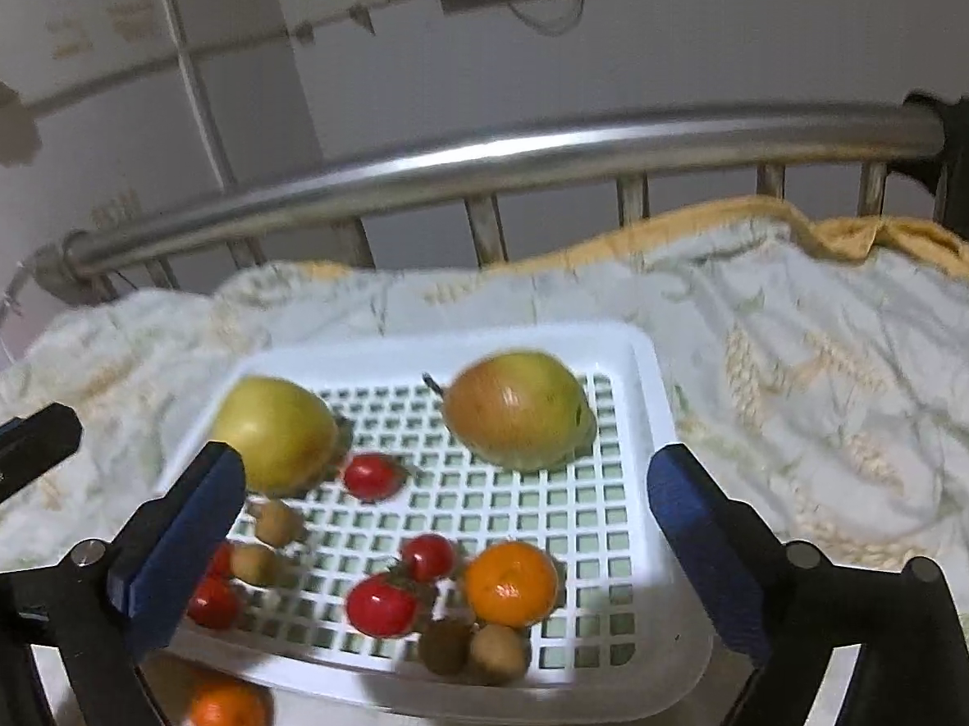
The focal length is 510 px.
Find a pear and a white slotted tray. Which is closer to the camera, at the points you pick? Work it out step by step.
Pear: pixel (519, 409), depth ≈ 24.6 cm
White slotted tray: pixel (624, 643), depth ≈ 17.6 cm
Comparison: 17.6 < 24.6
Closer to the camera: white slotted tray
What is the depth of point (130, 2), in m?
0.761
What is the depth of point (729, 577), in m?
0.068
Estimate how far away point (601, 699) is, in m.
0.139
